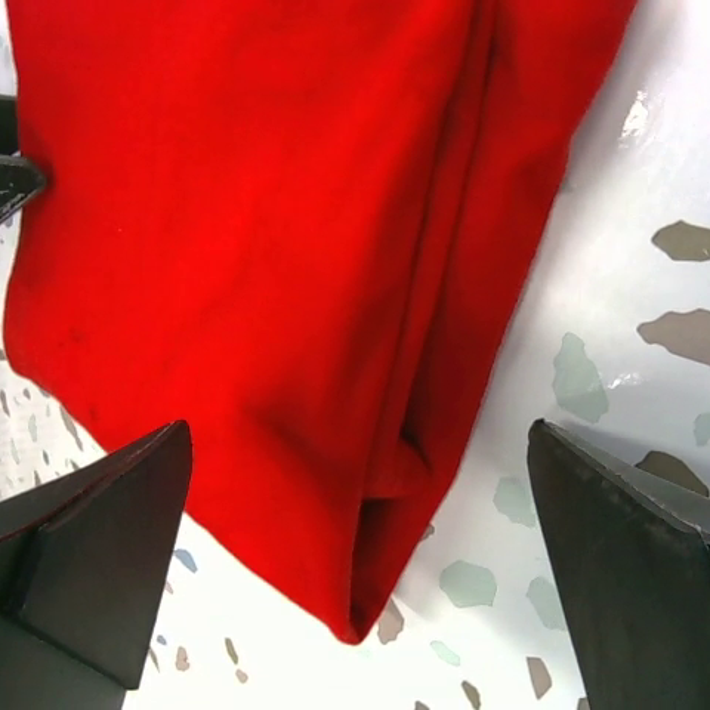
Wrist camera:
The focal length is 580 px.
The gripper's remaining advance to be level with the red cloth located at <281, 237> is 4 cm.
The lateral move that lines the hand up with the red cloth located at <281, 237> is 2 cm to the left.
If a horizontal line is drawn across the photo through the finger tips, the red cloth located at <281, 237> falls above it.
